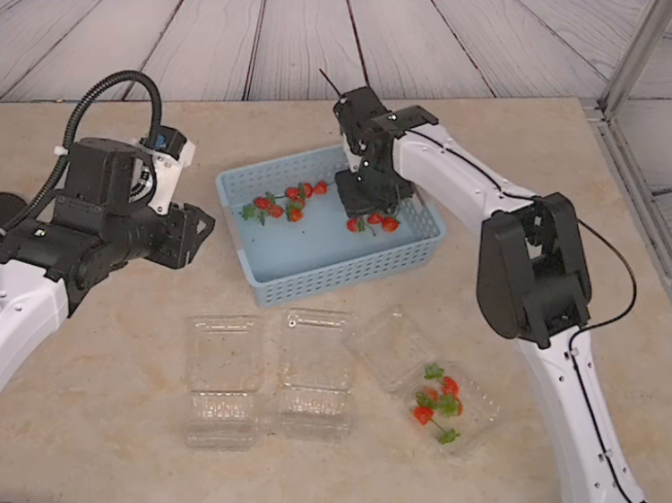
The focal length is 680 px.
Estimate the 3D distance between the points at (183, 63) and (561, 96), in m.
0.70
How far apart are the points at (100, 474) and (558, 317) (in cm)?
56.5
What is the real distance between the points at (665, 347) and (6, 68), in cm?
113.2
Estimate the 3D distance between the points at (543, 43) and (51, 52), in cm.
85.6
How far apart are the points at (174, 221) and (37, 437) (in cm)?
37.4
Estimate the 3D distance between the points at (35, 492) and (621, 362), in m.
0.78
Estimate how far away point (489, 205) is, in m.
0.66
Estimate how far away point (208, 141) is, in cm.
119.4
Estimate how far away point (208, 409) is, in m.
0.87
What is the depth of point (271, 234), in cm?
105.7
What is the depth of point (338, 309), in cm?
97.3
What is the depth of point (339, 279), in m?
0.96
